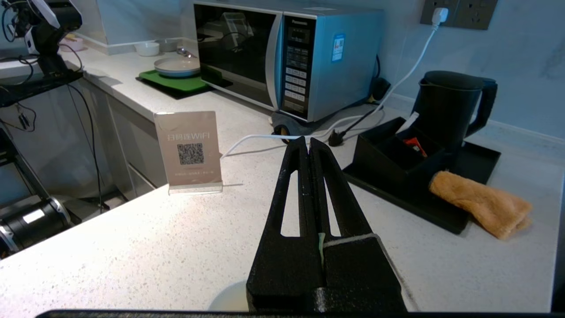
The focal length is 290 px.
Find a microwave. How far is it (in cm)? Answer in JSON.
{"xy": [287, 51], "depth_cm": 69.6}
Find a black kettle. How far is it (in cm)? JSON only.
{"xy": [452, 89], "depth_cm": 56.8}
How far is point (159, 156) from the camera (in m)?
1.015
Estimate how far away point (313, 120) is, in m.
0.756
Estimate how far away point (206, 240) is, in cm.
45.2
